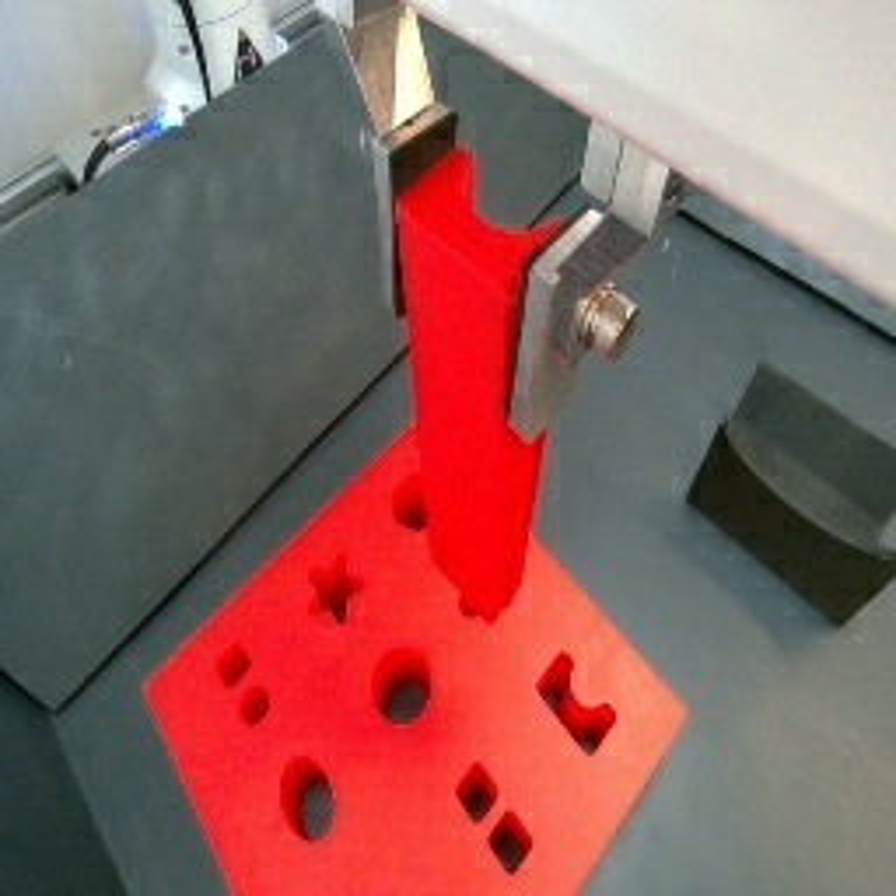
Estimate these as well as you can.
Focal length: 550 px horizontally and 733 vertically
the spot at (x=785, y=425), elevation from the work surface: 1.7 cm
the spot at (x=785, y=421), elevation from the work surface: 1.8 cm
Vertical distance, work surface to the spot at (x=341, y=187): 9.3 cm
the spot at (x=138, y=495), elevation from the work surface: 5.1 cm
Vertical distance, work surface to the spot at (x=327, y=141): 11.7 cm
